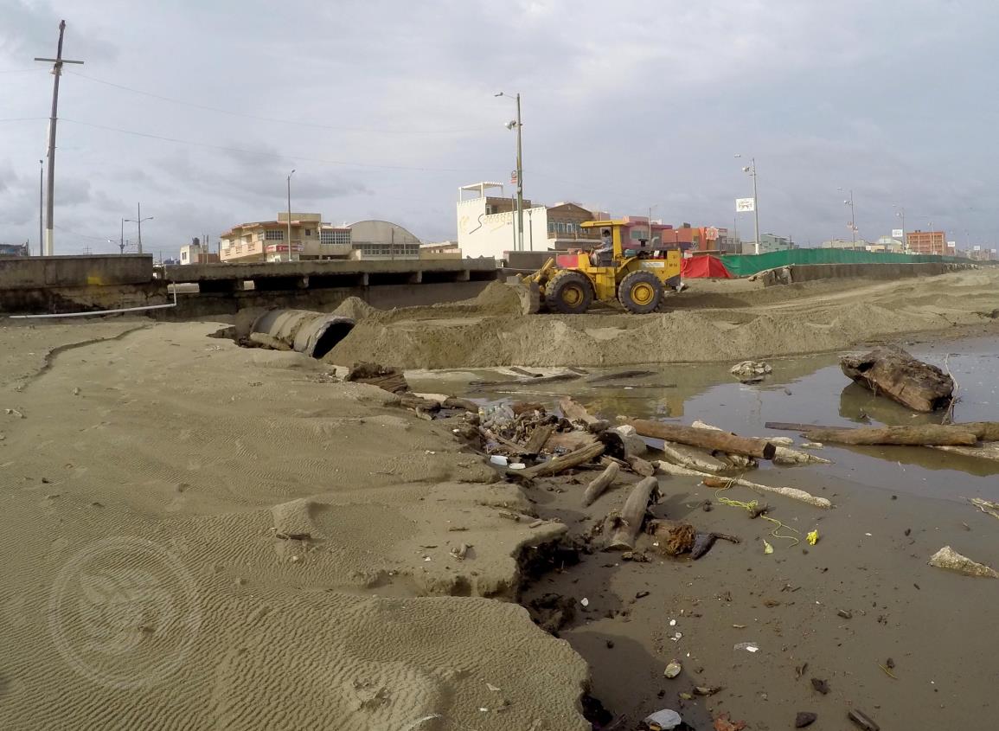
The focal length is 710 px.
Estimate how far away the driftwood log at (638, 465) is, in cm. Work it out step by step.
Endpoints: (625, 459), (655, 472)
Real size ≈ 31.5 cm
Size in pixels = sqrt((655 - 625)^2 + (472 - 459)^2) = 33 px
Depth = focal length * real size / size in pixels = 710 * 31.5 / 33 = 677.7 cm
